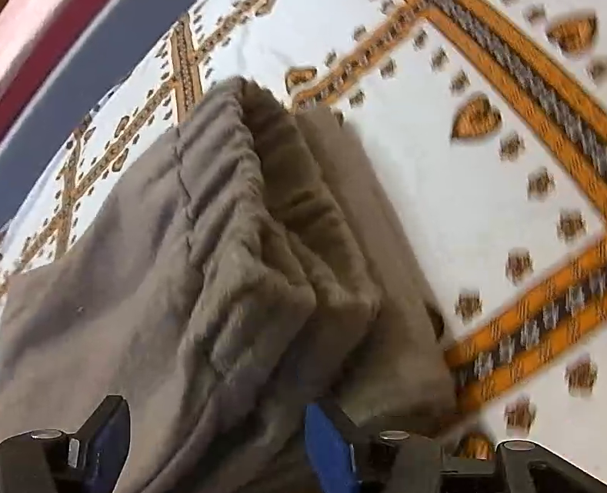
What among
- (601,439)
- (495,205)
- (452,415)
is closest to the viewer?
(601,439)

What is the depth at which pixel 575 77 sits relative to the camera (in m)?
0.221

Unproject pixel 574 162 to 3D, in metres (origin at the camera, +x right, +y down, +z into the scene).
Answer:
(0.108, -0.033, 0.208)

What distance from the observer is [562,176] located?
0.685 feet

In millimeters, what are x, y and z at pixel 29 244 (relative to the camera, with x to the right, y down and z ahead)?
(-322, -4, 625)

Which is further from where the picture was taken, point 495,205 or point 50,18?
point 50,18

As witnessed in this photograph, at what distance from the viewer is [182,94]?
49.2cm

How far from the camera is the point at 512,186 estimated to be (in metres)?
0.224

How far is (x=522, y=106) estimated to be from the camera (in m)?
0.236

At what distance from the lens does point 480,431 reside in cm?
18.9

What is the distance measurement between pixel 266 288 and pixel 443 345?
9.1 cm

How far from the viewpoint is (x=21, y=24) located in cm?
132.8

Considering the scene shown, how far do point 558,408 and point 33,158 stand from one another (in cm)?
132.8

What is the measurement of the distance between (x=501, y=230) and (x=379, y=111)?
110 mm

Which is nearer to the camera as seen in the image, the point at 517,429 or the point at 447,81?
the point at 517,429

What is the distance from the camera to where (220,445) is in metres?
0.173

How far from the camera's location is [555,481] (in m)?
0.081

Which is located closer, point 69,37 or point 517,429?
point 517,429

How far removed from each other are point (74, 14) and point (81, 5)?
0.028 metres

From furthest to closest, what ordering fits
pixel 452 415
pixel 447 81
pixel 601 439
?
pixel 447 81, pixel 452 415, pixel 601 439

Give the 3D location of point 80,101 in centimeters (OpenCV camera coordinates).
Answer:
(-48.8, -32.9, 118.4)

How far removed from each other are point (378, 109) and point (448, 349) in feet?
0.471

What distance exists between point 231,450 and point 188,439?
0.047ft
